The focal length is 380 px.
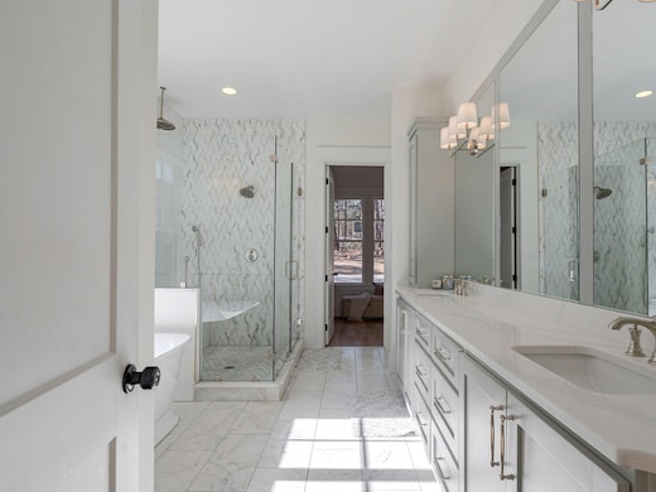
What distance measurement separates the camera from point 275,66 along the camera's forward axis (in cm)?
333

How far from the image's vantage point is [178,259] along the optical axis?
11.4 ft

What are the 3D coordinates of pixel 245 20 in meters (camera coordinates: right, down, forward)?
(-0.57, -1.57, 2.68)

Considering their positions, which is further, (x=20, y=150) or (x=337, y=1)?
(x=337, y=1)

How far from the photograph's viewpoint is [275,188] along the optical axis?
143 inches

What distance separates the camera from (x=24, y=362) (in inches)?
22.8

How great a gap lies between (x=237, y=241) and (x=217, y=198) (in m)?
0.47

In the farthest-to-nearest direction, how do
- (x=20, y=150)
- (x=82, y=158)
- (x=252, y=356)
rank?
(x=252, y=356) → (x=82, y=158) → (x=20, y=150)

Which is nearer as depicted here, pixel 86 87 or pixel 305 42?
pixel 86 87

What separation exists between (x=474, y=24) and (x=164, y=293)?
3.10 m

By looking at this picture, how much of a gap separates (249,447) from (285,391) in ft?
2.88

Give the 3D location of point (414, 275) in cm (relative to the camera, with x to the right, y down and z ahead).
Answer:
(78, 27, 331)

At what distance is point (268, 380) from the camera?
3.11 metres

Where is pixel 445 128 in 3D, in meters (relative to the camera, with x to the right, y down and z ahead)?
(0.97, -0.96, 2.99)

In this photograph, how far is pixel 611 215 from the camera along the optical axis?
1260 mm

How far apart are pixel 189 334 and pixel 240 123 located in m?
2.74

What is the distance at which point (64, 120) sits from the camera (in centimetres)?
65

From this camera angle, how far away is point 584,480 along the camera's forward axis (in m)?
0.64

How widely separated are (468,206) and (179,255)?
100 inches

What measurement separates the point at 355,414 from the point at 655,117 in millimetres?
2386

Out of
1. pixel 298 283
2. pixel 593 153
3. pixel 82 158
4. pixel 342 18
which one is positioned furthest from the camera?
pixel 298 283

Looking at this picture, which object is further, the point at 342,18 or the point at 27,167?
the point at 342,18

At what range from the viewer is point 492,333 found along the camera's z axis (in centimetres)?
136
